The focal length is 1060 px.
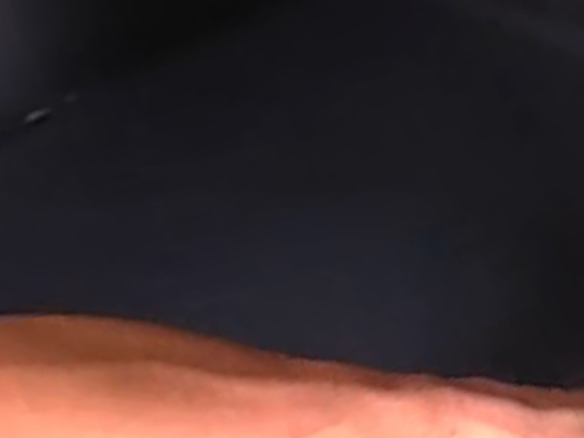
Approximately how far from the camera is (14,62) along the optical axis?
0.961m

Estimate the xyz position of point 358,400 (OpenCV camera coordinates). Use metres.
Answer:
(0.026, 0.071, 0.417)

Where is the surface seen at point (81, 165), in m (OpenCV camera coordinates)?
(-0.167, -0.044, 0.932)

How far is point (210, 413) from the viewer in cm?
40.3

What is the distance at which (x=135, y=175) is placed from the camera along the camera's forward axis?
930 millimetres

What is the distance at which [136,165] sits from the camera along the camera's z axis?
93.2 centimetres

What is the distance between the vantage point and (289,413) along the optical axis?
0.412 m

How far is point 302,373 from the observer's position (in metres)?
0.421

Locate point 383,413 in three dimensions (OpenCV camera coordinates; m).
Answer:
(0.036, 0.076, 0.417)

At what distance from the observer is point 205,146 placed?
1.006 meters

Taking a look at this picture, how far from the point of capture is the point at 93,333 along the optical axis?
406 mm

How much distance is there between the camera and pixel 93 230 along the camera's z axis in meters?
0.919
